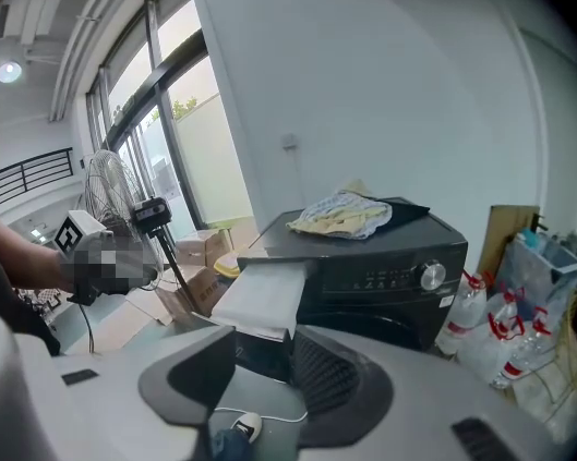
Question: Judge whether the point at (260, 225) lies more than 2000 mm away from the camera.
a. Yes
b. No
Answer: b. No

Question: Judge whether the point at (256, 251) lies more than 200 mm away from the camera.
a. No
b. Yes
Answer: b. Yes

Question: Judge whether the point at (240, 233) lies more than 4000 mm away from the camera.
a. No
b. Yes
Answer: a. No

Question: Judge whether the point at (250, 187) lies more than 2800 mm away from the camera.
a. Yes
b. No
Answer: b. No

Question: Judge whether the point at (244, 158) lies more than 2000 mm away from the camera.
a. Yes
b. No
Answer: b. No

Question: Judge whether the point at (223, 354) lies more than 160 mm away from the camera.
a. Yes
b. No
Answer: b. No

